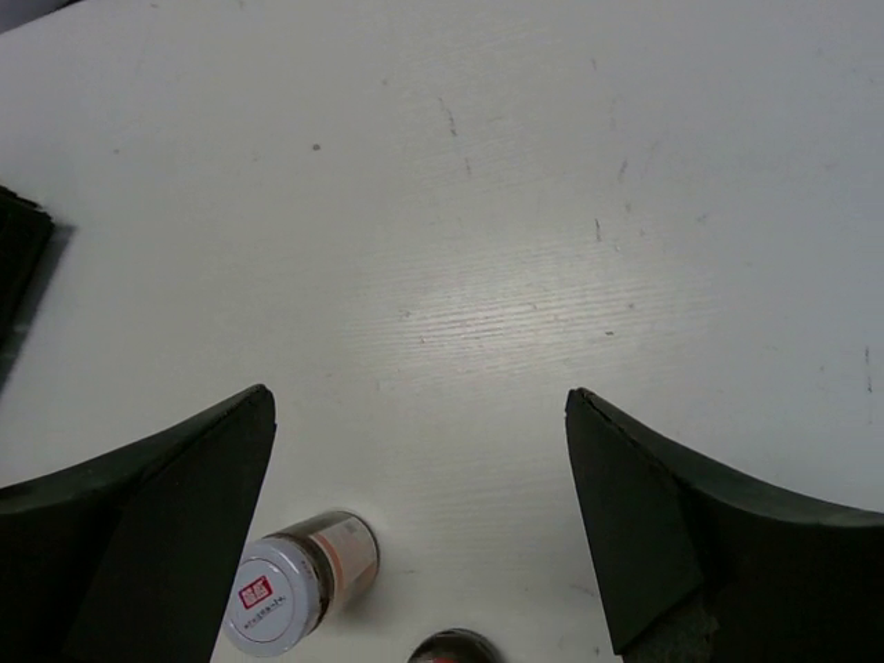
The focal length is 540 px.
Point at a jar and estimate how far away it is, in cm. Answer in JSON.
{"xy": [299, 573], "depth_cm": 29.1}
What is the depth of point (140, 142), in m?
0.480
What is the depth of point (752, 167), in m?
0.333
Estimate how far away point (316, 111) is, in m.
0.429
